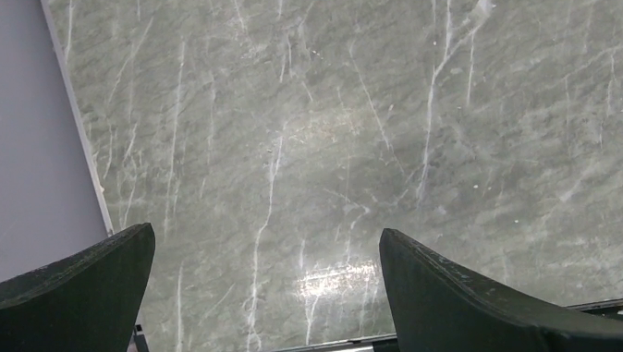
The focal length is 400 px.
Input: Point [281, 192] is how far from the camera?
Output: 37.5 cm
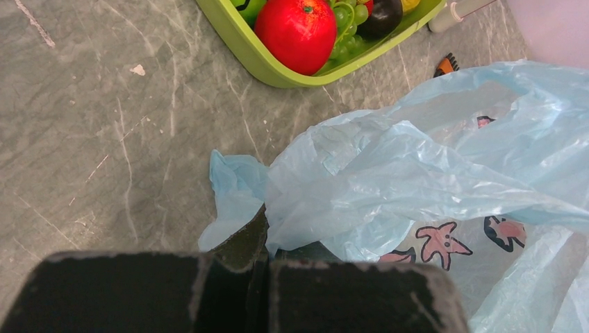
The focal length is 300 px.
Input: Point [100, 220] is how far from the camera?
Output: 25.7 cm
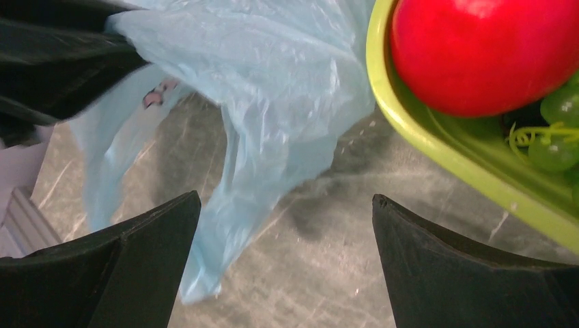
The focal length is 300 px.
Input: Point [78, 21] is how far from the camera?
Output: 15.4 cm
